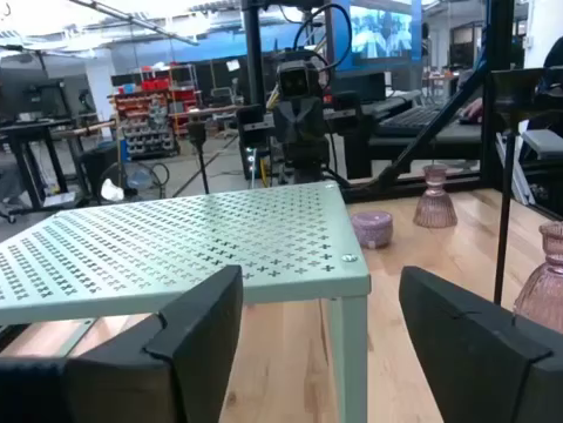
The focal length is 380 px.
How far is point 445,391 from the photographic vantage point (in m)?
0.08

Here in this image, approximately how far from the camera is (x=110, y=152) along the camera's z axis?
332.0 cm

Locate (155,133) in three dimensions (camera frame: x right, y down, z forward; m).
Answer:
(-1.182, -0.731, 3.585)

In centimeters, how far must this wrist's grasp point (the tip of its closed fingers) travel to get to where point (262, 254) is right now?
10.6

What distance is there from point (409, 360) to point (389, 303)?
0.08 metres

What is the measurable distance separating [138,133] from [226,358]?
12.459 ft

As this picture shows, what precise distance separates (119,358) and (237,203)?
262mm

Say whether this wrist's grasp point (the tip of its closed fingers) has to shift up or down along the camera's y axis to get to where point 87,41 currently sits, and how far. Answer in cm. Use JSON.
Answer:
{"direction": "up", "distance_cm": 160.2}

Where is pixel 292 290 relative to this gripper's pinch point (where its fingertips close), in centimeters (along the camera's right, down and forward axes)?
(-0.7, 1.7, 6.8)

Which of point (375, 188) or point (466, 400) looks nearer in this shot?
point (466, 400)

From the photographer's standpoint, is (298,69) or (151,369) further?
(298,69)

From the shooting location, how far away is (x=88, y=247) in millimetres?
259

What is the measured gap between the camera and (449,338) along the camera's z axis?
7.8 cm

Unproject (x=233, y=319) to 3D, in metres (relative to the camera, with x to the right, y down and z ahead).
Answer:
(-0.012, 0.027, 0.095)

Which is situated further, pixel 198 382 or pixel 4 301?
pixel 4 301

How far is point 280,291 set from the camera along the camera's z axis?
0.583 feet

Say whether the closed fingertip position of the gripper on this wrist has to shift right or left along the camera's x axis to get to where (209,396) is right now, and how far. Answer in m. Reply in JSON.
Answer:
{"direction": "left", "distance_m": 0.027}

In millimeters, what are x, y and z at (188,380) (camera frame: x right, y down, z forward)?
(-16, 29, 66)

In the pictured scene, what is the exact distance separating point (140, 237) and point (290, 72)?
0.34 meters

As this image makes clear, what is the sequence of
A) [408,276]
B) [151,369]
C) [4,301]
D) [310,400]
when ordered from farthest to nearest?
[310,400] → [4,301] → [408,276] → [151,369]

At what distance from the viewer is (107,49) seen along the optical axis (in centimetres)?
361.9

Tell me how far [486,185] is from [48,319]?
0.67m

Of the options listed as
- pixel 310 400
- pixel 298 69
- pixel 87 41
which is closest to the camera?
pixel 310 400

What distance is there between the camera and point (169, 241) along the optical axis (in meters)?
0.25

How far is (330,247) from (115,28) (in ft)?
13.29

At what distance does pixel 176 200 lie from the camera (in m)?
0.36

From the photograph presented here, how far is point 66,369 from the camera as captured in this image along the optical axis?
0.04 metres
